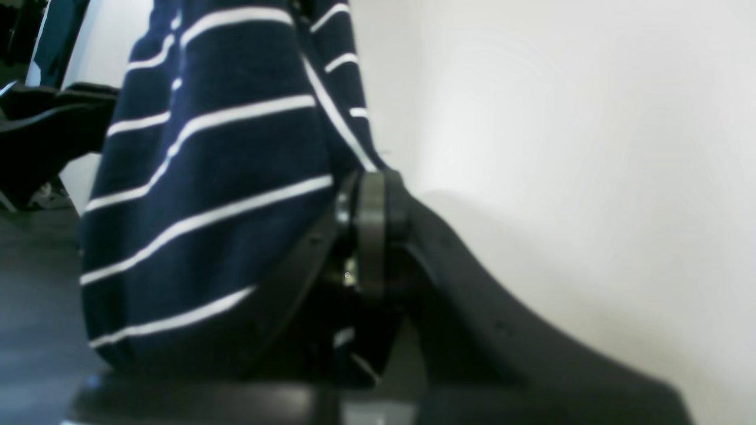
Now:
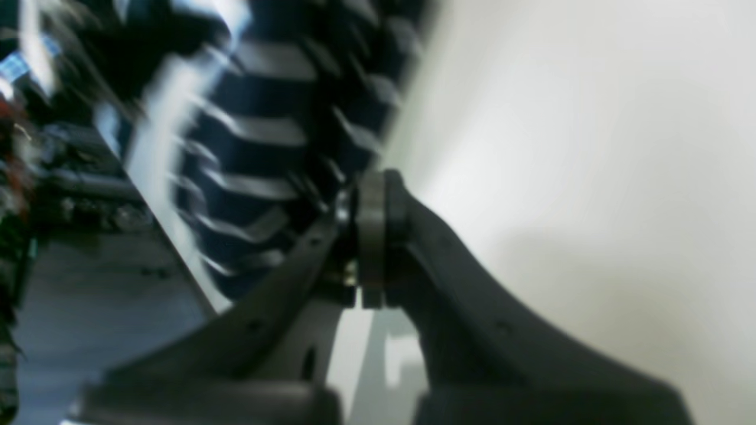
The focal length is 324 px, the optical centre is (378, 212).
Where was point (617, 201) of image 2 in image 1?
[599, 265]
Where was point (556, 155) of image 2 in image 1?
[534, 201]
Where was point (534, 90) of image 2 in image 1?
[514, 119]
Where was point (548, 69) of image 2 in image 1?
[531, 96]
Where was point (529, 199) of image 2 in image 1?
[500, 248]
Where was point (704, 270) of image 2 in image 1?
[689, 357]
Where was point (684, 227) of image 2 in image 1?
[672, 306]
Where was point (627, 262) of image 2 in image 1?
[605, 336]
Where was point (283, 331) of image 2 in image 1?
on the gripper
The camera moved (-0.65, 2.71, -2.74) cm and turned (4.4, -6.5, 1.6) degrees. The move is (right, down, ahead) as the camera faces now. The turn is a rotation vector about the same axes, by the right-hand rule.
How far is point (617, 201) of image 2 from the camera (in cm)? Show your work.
Same point in image 1: (599, 265)
Lens distortion: small
Without the rotation = (599, 265) rotated by (-4.4, 6.5, -1.6) degrees = (664, 290)
Parallax in y = 290 − 201 = 89 px
Pixels from centre = 290 − 212 = 78 px
Depth = (focal length × move down − pixels from centre × move ahead) ÷ parallax = (324 × 2.71 − 78 × (-2.74)) ÷ 89 = (878.04 − (-213.72)) ÷ 89 = 1091.76 ÷ 89 = 12.3 cm
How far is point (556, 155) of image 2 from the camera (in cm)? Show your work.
Same point in image 1: (534, 201)
Lens distortion: small
Without the rotation = (534, 201) rotated by (-4.4, 6.5, -1.6) degrees = (582, 221)
Parallax in y = 221 − 155 = 66 px
Pixels from centre = 221 − 212 = 9 px
Depth = (focal length × move down − pixels from centre × move ahead) ÷ parallax = (324 × 2.71 − 9 × (-2.74)) ÷ 66 = (878.04 − (-24.66)) ÷ 66 = 902.7 ÷ 66 = 13.7 cm
